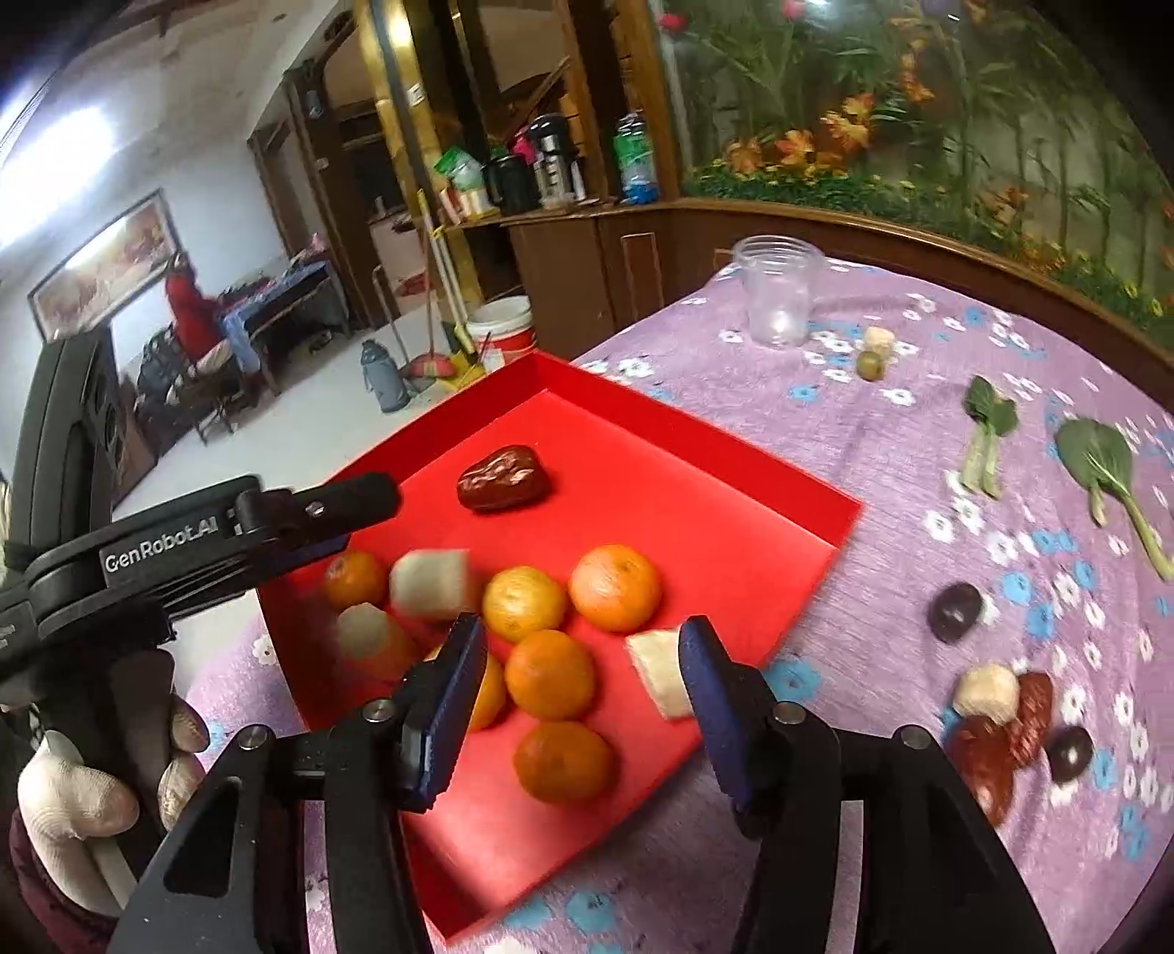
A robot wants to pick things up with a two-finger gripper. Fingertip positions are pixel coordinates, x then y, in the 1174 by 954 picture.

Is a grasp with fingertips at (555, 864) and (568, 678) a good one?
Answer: Yes

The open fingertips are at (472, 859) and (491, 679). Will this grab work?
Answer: No

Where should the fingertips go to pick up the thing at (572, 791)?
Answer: [[517, 818], [616, 717]]

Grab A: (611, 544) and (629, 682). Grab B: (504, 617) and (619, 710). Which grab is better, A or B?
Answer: A

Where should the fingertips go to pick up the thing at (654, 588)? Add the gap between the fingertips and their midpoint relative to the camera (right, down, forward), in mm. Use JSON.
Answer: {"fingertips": [[553, 617], [683, 595]], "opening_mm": 57, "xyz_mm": [17, 43, 190]}

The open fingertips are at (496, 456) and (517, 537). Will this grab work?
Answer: Yes

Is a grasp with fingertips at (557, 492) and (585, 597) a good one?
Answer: No

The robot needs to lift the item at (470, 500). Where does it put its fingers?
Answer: [[430, 509], [585, 476]]

